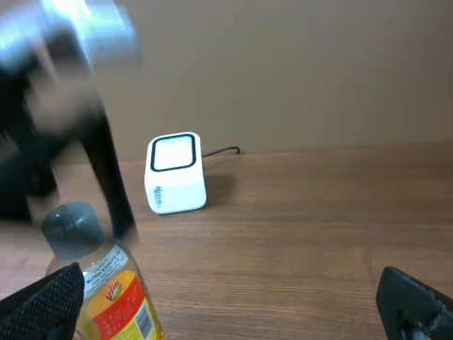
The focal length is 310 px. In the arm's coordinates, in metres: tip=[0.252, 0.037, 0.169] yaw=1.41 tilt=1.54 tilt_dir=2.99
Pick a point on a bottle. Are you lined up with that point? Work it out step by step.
Bottle: pixel (116, 316)
Where the gripper would land, going straight down: below the picture
Gap right in the picture ≈ -0.086 m
Gap up in the picture ≈ 0.064 m
Picture right, in the arm's axes = (cos(yaw), sin(yaw)) = (cos(1.41), sin(1.41)) = (0.160, 0.987)
Picture up, in the arm's axes = (-sin(yaw), cos(yaw)) = (-0.987, 0.160)
Move = gap right × picture right + gap up × picture up = -0.086 × (0.160, 0.987) + 0.064 × (-0.987, 0.160) = (-0.077, -0.075) m
New position = tip + move = (0.252, 0.037) + (-0.077, -0.075) = (0.175, -0.038) m
Length of the move = √((-0.077)² + (-0.075)²) = 0.107 m
Lined up (within 0.02 m)? 0.107 ≥ 0.02, so no
